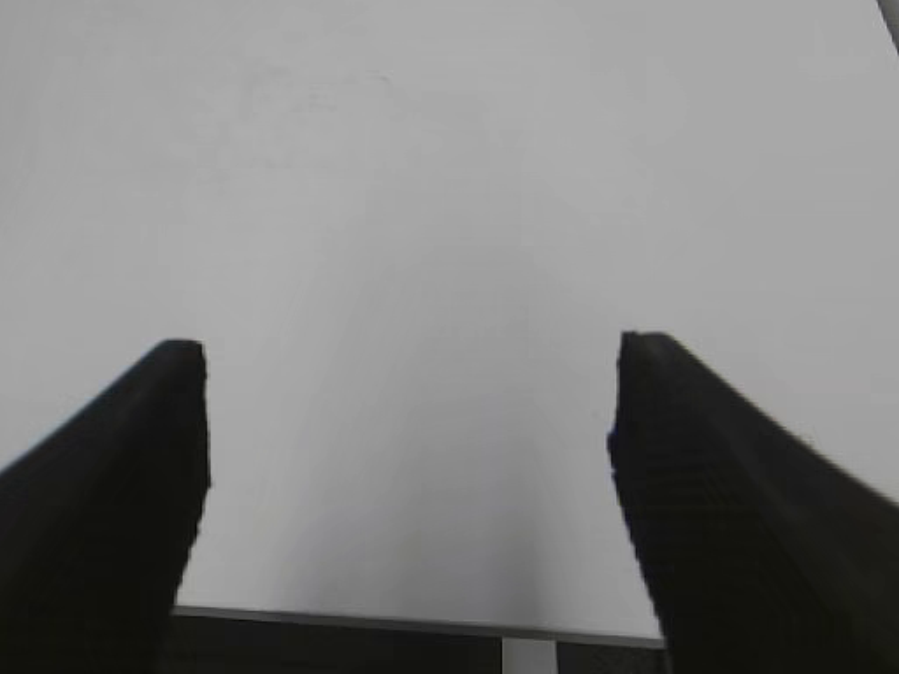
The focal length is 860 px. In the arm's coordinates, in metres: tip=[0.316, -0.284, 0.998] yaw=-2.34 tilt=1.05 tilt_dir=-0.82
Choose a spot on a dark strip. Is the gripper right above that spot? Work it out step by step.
Dark strip: pixel (388, 648)
Where the gripper would land: (349, 670)
Gap right in the image: about 0.015 m
Gap up in the image: about 0.010 m
Image right, in the arm's axes = (cos(yaw), sin(yaw)) = (cos(-2.34), sin(-2.34)) = (-0.696, -0.718)
Image up, in the arm's axes = (-sin(yaw), cos(yaw)) = (0.718, -0.696)
Move = gap right * image right + gap up * image up = 0.015 * (-0.696, -0.718) + 0.010 * (0.718, -0.696) = (-0.003, -0.018) m
New position = tip + move = (0.316, -0.284) + (-0.003, -0.018) = (0.313, -0.302) m
Distance to move = sqrt((-0.003)^2 + (-0.018)^2) = 0.018 m
Lined up (within 0.02 m)? 0.018 < 0.02, so yes
